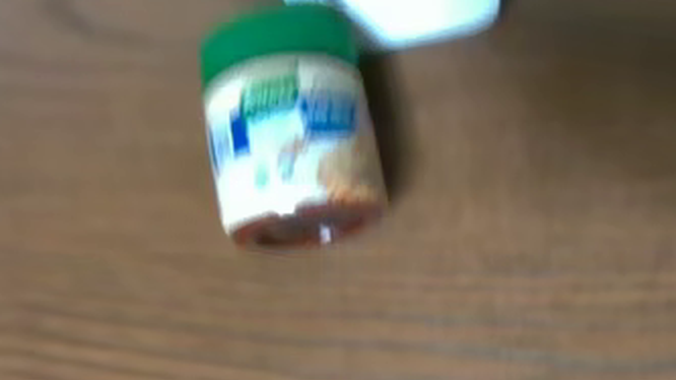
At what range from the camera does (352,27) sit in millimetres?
292

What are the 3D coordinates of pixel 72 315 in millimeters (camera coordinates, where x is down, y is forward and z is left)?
(63, 339, 130)

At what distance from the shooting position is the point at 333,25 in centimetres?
27.6

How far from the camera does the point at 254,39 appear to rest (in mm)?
265

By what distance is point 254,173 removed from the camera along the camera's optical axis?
25.1 cm

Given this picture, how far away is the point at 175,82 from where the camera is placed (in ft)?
1.14

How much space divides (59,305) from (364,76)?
189 mm

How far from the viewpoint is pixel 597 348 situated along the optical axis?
0.826 ft

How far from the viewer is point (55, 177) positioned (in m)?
0.36

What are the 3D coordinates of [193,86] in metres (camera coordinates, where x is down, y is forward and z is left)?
(-0.051, 0.344, 0.071)

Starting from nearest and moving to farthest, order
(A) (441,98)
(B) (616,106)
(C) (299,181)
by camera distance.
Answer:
(C) (299,181) → (B) (616,106) → (A) (441,98)

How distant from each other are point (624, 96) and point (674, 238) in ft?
0.21

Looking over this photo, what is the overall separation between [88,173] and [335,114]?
0.16 meters

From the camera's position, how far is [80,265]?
1.127 feet

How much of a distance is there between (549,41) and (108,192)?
22.7 cm

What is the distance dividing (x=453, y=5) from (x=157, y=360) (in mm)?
211

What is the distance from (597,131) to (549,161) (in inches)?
0.95

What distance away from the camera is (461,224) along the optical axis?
0.925 ft

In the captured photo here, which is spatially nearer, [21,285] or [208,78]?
[208,78]

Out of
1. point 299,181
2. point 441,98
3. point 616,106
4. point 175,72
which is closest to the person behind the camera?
point 299,181

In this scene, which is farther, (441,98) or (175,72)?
(175,72)

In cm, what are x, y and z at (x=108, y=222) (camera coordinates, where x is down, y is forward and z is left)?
(1.7, 34.3, 11.3)

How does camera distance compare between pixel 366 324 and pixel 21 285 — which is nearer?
pixel 366 324
